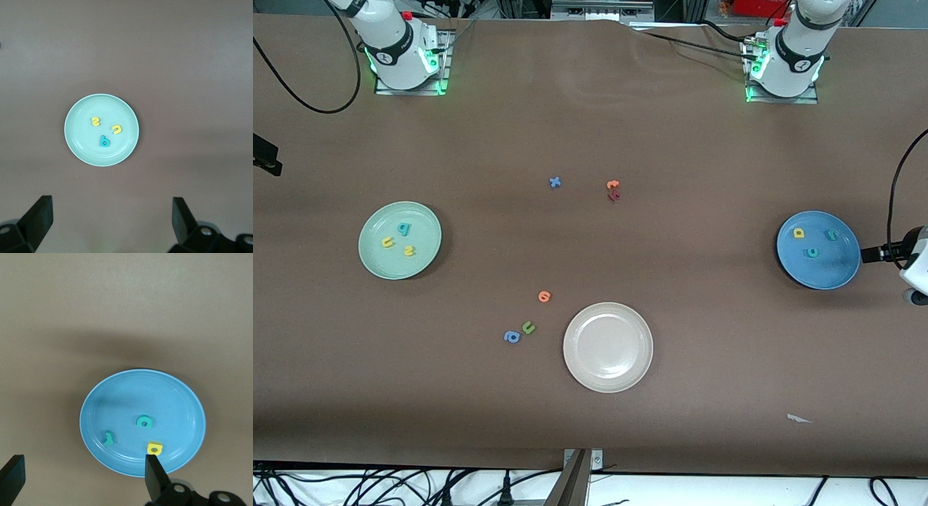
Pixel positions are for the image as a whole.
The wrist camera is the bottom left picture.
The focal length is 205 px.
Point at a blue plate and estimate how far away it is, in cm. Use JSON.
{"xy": [176, 406], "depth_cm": 32.8}
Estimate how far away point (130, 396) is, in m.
0.34
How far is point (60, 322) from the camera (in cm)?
31.9
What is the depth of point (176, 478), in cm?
37.9
